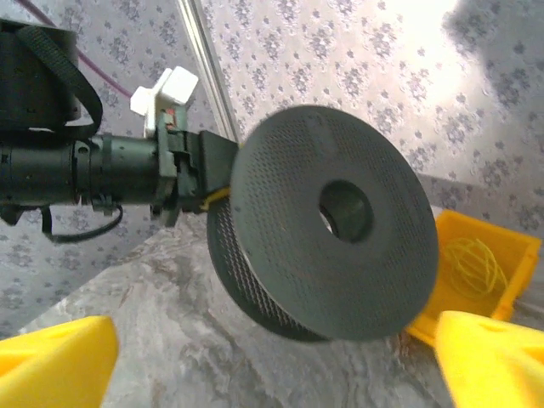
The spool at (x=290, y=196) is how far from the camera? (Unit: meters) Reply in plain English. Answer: The spool at (x=290, y=196) has a depth from the camera of 0.242 meters.
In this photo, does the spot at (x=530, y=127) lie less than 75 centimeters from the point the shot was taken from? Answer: yes
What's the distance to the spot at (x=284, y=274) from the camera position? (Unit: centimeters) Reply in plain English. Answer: From where the picture was taken, the spot at (x=284, y=274) is about 21.8 centimeters away.
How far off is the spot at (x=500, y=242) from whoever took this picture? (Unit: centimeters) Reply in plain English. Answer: The camera is separated from the spot at (x=500, y=242) by 43.0 centimeters.
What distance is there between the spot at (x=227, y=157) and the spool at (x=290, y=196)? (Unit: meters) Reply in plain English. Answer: distance from the spot at (x=227, y=157) to the spool at (x=290, y=196) is roughly 0.074 meters
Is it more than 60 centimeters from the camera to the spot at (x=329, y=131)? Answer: no
